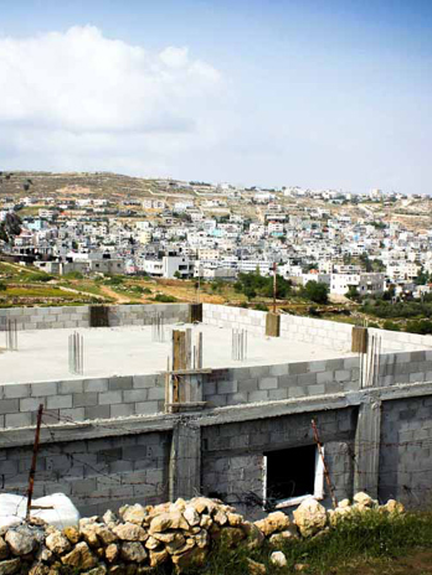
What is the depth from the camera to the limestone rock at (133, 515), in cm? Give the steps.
Opposite edges: (120, 514), (147, 514)
True size across the view ≈ 34.3 cm
Size in pixels = 147 − 120 = 27 px
Focal length ≈ 700 px
Depth = focal length × true size ÷ size in pixels = 700 × 34.3 ÷ 27 = 889.3 cm
